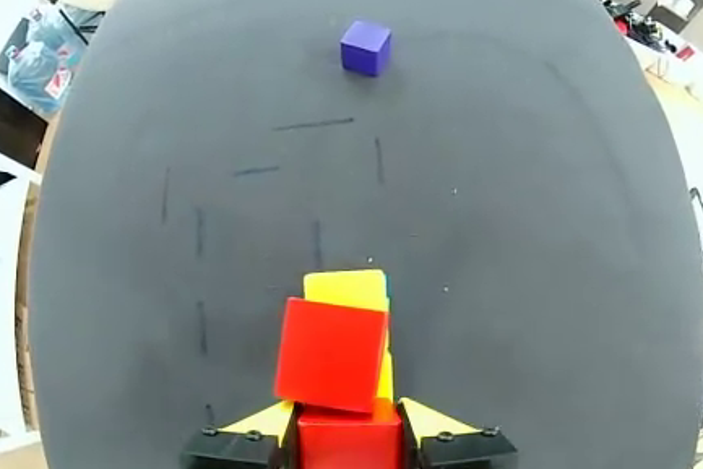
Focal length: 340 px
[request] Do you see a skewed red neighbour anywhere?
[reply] Yes.
